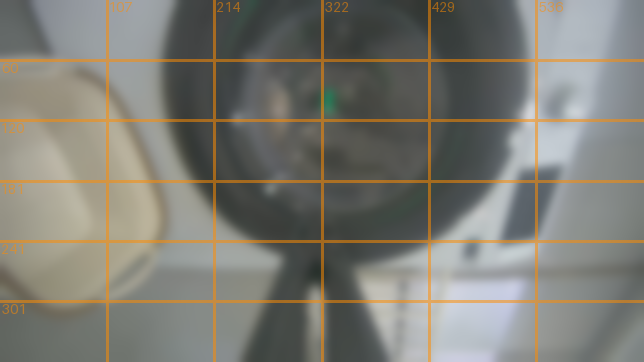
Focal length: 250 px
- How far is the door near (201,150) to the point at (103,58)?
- 0.216 metres
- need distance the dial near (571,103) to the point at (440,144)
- 0.214 metres
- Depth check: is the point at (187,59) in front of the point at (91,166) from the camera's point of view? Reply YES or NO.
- YES
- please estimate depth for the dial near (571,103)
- 0.352 metres
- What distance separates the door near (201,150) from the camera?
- 0.364 metres
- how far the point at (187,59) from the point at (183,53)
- 0.010 metres
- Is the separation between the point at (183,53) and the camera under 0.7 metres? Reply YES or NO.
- YES
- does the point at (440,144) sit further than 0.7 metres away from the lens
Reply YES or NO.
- NO
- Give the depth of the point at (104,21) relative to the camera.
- 0.339 metres
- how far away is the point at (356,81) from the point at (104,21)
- 0.387 metres
